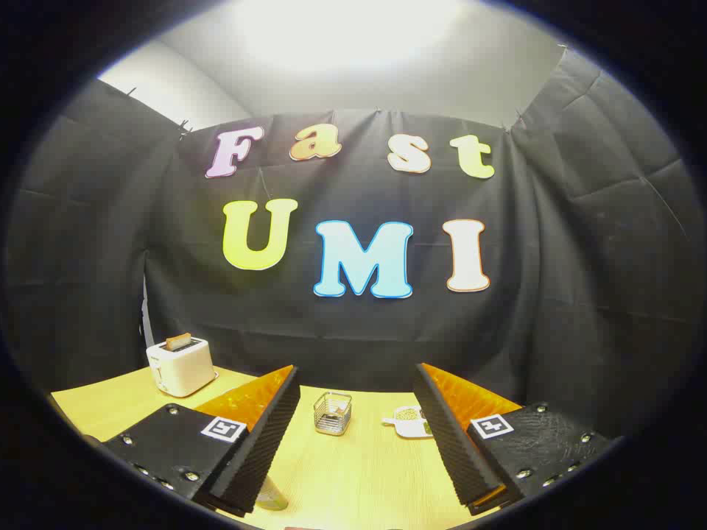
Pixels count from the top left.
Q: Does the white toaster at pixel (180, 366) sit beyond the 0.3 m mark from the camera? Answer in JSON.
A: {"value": true}
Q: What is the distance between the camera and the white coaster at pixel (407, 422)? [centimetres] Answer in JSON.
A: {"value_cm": 46.7}
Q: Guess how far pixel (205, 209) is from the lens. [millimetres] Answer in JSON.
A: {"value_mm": 903}
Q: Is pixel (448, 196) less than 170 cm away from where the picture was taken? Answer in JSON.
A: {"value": true}
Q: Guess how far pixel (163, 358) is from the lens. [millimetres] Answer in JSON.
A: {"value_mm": 457}
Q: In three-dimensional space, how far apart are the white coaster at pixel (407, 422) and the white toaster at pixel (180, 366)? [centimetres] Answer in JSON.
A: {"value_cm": 63.5}
